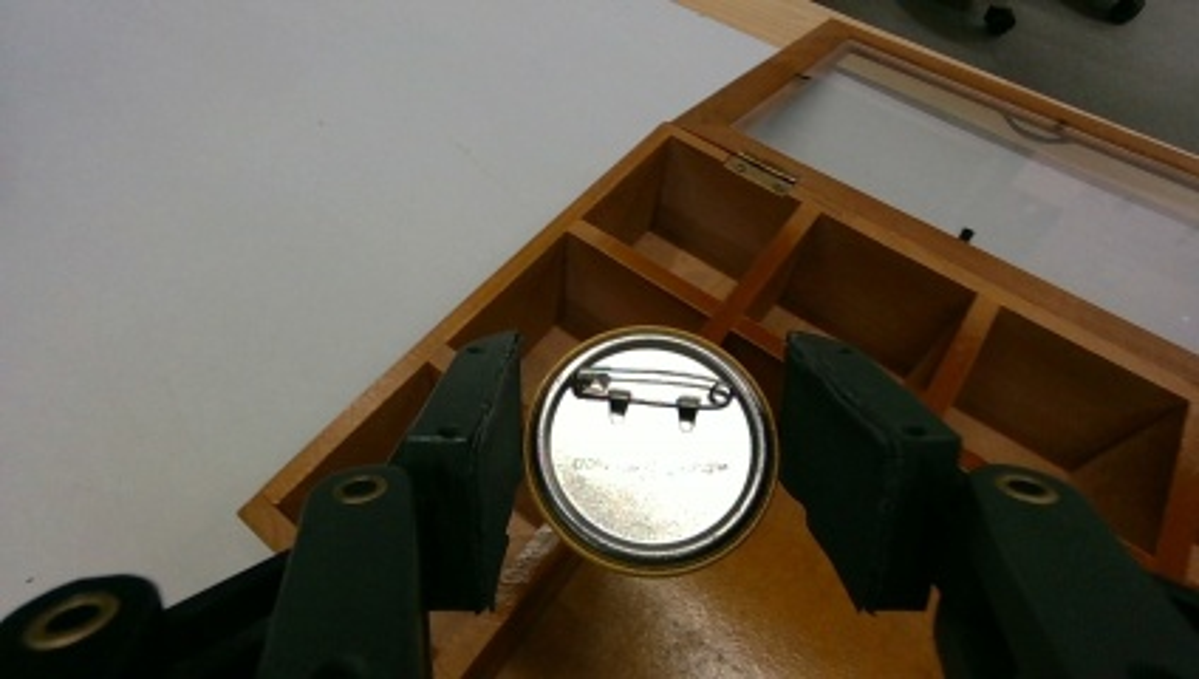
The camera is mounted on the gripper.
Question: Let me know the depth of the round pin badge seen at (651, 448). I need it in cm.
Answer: 8.9

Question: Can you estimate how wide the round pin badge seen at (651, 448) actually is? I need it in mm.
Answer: 36

